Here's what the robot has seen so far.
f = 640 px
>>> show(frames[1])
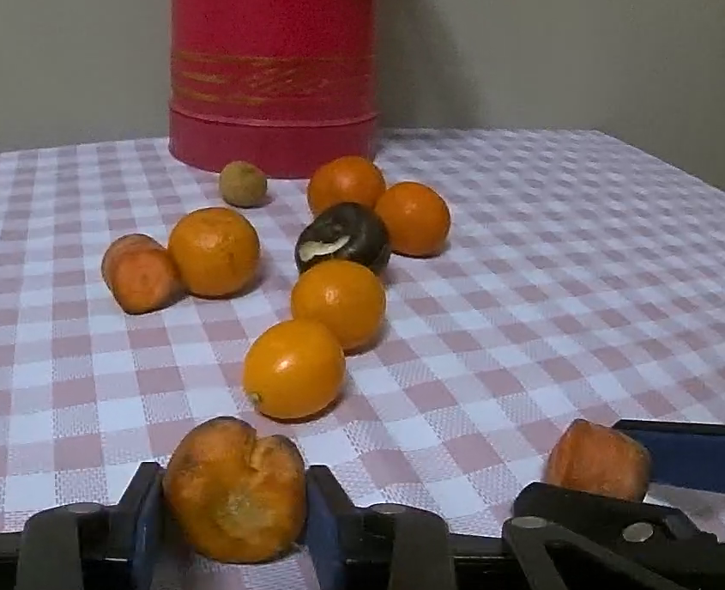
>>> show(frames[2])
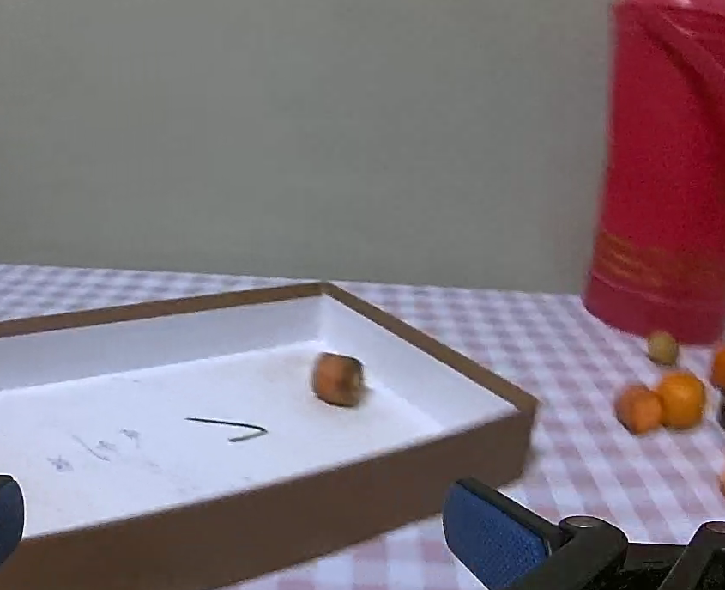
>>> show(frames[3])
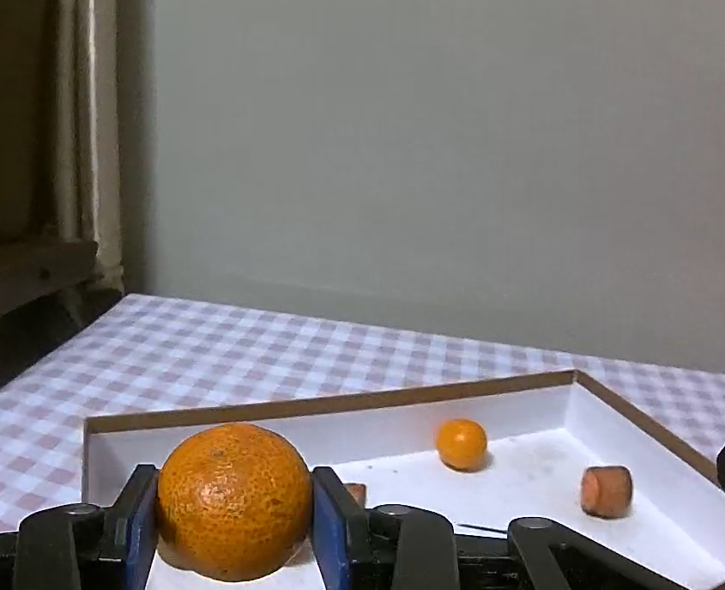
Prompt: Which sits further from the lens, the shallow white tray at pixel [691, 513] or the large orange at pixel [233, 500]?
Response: shallow white tray

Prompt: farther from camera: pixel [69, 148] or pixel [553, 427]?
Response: pixel [69, 148]

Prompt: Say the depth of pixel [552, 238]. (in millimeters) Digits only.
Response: 604

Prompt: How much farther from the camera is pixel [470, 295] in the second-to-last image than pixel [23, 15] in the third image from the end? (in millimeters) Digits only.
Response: 195

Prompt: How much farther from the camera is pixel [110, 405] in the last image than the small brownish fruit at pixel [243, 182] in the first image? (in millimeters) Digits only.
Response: 67

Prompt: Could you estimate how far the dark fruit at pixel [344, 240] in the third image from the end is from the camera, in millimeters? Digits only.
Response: 265

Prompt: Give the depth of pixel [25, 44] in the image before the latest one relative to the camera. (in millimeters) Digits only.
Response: 581

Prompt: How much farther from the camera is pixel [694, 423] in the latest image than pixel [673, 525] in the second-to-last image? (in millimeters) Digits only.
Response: 178

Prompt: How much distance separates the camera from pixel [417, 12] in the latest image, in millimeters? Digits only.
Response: 570

